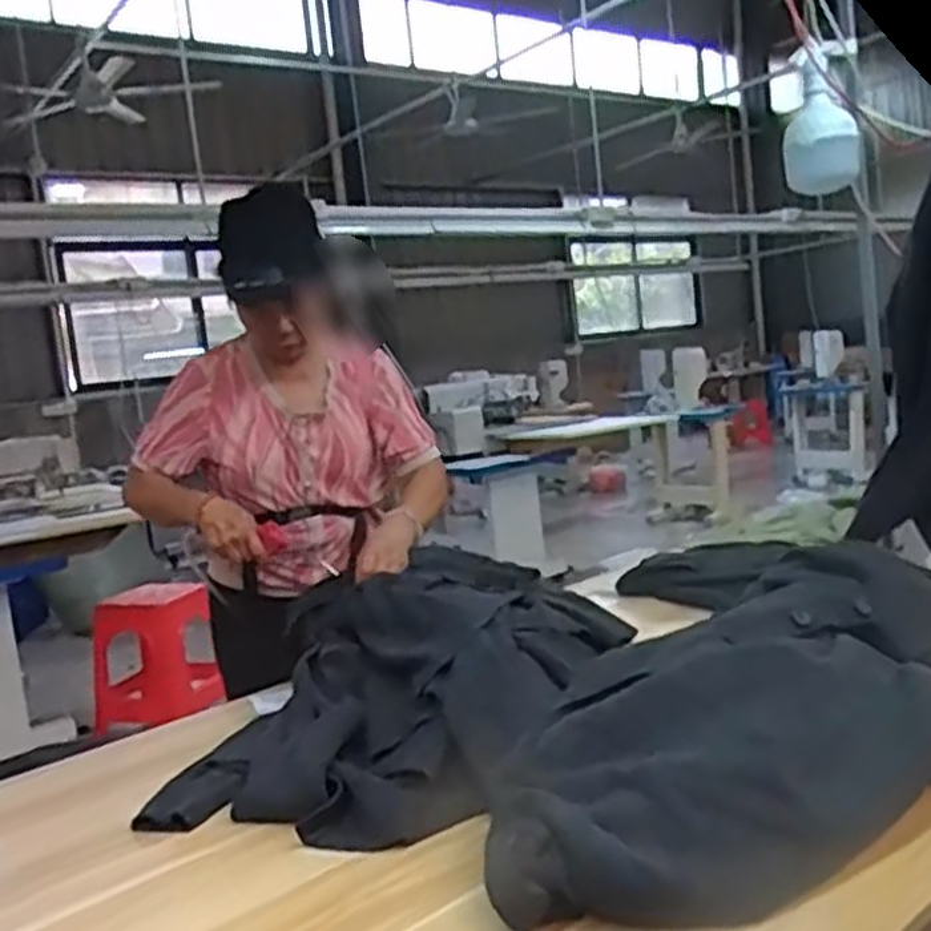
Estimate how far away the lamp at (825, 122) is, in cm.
157.9
